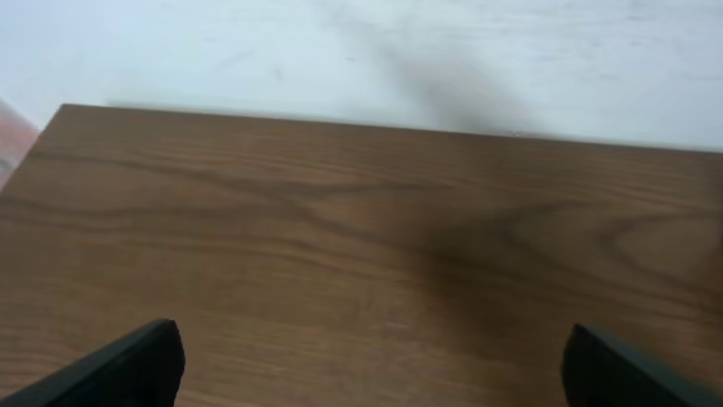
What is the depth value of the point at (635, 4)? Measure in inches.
11.7 in
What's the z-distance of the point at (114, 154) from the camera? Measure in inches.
18.3 in
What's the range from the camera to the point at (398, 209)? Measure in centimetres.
38.5 cm
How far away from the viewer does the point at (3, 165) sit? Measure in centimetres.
56.3 cm
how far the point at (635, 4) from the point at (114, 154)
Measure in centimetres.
51.5 cm
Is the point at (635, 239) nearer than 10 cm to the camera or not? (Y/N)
N
